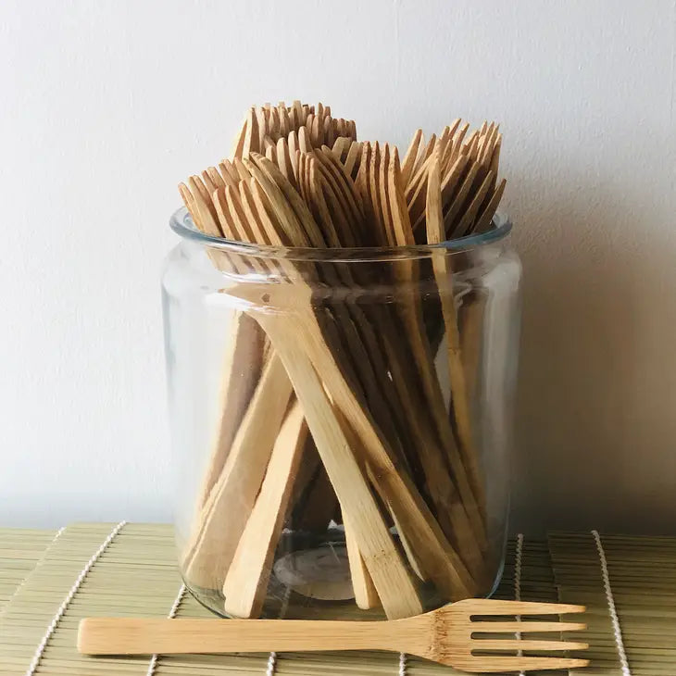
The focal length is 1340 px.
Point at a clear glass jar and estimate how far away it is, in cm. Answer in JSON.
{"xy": [340, 423], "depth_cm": 45.9}
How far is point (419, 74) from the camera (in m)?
0.53
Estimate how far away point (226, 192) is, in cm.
44.7
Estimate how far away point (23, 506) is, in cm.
60.5
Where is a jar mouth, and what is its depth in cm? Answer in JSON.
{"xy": [336, 254], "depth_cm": 44.7}
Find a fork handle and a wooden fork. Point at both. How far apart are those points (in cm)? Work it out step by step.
Fork handle: pixel (225, 634), depth ≈ 46.7 cm
Wooden fork: pixel (352, 635), depth ≈ 46.5 cm
Difference across the image ≈ 4.4 cm
Depth difference = 46.7 - 46.5 = 0.2 cm
Straight-line distance = sqrt(difference across the image^2 + depth difference^2) = sqrt(4.4^2 + 0.2^2) = 4.4 cm
